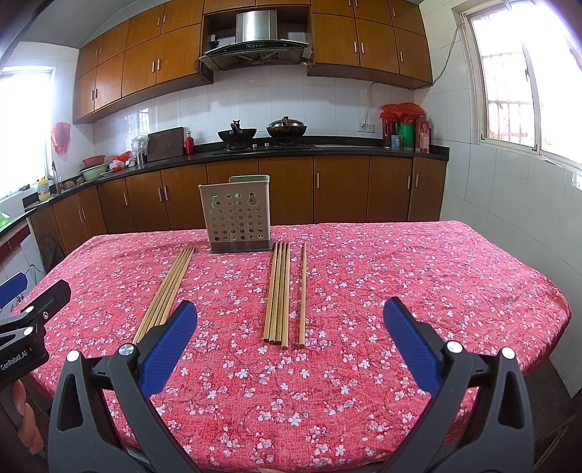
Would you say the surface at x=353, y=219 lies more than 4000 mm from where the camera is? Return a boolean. false
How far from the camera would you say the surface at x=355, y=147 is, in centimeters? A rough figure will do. 168 cm
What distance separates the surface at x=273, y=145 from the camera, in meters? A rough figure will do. 1.67 m
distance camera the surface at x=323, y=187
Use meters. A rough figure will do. 1.58 m
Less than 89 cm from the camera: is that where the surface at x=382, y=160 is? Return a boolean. false
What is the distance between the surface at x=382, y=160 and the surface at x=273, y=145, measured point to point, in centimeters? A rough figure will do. 85 cm
